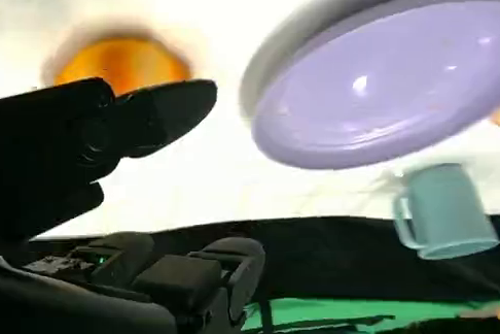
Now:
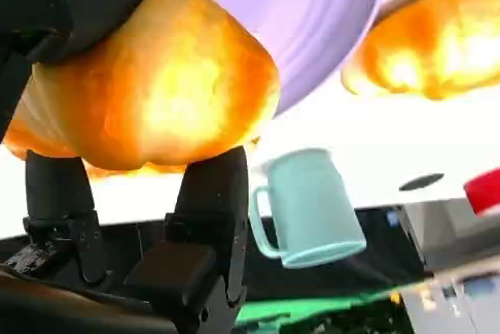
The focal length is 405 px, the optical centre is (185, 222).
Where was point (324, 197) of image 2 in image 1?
[459, 202]
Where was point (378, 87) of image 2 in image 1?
out of view
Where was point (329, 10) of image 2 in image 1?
[490, 74]
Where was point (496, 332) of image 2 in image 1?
out of view
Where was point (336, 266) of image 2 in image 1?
[446, 273]
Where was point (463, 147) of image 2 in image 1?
out of view
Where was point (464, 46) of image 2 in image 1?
out of view
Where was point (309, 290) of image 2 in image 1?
[418, 293]
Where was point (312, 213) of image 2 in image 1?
[448, 215]
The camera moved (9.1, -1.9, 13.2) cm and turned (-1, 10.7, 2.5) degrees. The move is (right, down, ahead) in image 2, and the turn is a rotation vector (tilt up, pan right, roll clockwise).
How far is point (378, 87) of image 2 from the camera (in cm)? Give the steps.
Match in image 1: out of view, so can't triangulate
Depth by eye ≈ 23.9 cm
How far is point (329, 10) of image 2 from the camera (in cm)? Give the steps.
Match in image 1: (490, 74)
Lens distortion: too large to triangulate
Depth by eye ≈ 19.8 cm
